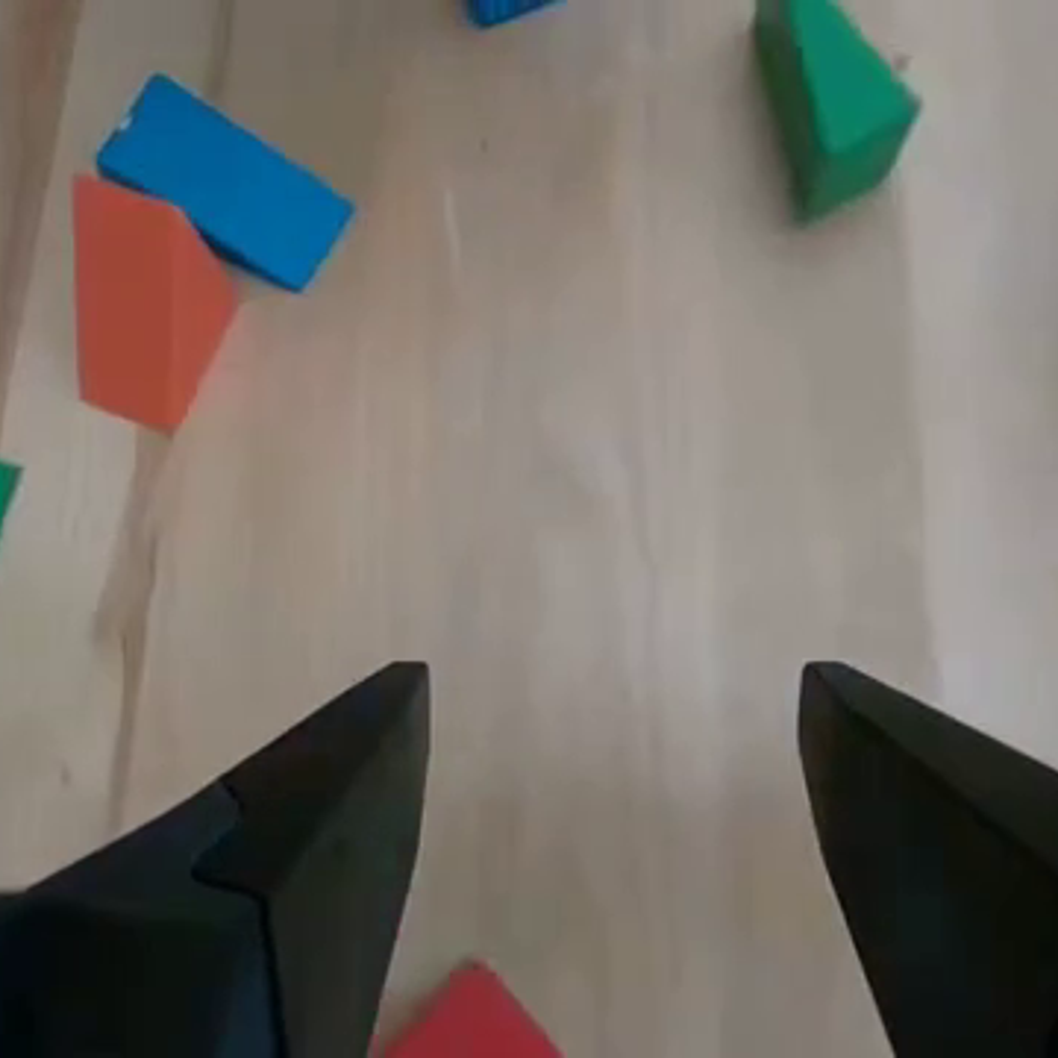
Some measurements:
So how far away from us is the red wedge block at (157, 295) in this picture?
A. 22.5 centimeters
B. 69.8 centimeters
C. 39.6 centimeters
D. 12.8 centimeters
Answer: A. 22.5 centimeters
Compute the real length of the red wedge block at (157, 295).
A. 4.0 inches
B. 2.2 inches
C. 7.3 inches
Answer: B. 2.2 inches
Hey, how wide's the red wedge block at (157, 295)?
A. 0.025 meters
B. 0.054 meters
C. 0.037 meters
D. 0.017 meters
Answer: C. 0.037 meters
